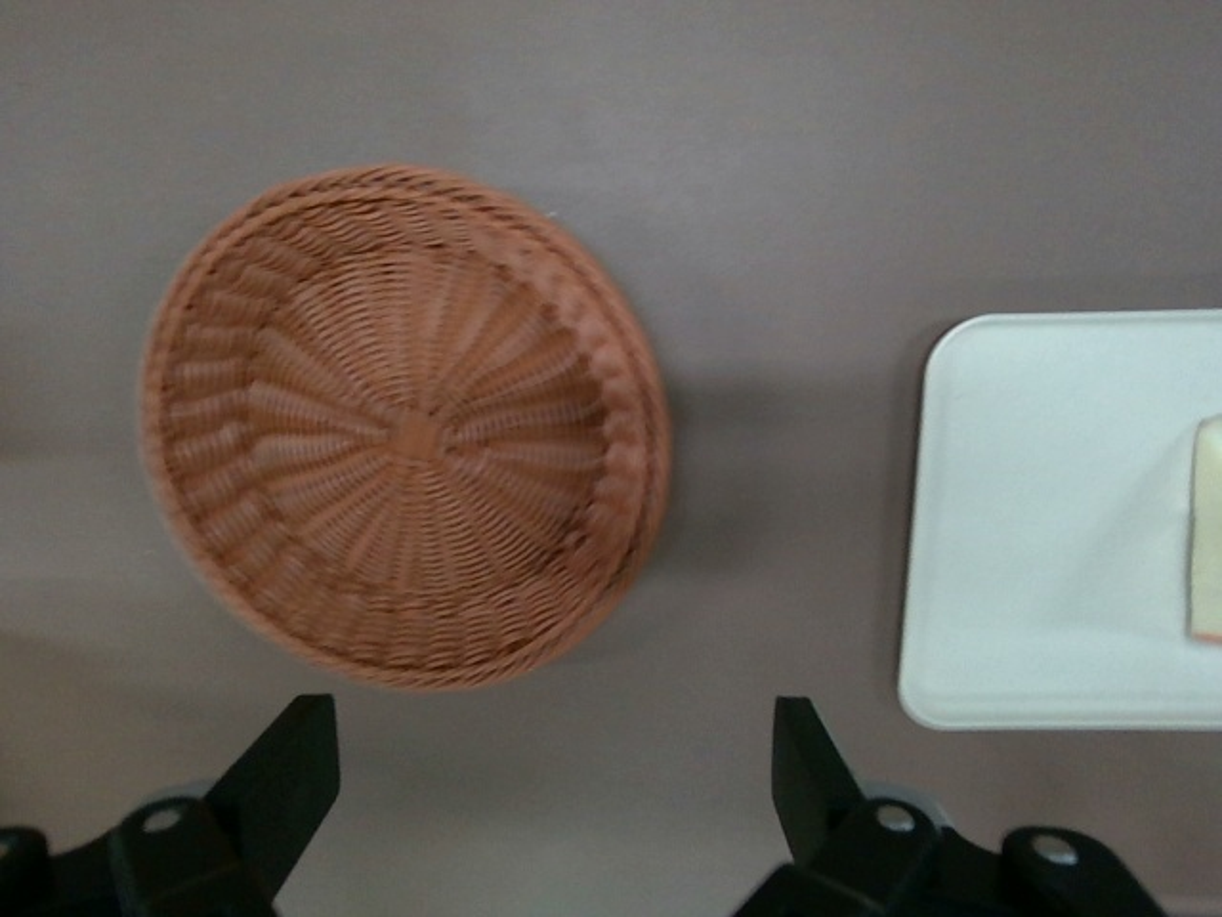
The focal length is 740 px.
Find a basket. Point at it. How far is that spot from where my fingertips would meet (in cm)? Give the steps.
Where the fingertips would meet: pixel (561, 705), depth ~ 16.3 cm
Basket: pixel (405, 430), depth ~ 45.3 cm
Forward = object depth - fingertip depth = 45.3 - 16.3 = 29.0 cm
Right of the fingertips ~ -11.7 cm
Down from the fingertips ~ -7.5 cm
Straight-line distance = sqrt(forward**2 + right**2 + down**2) = sqrt(29.0**2 + (-11.7)**2 + (-7.5)**2) = 32.2 cm
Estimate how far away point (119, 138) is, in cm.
41.9
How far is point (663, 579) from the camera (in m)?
0.474
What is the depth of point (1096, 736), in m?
0.489
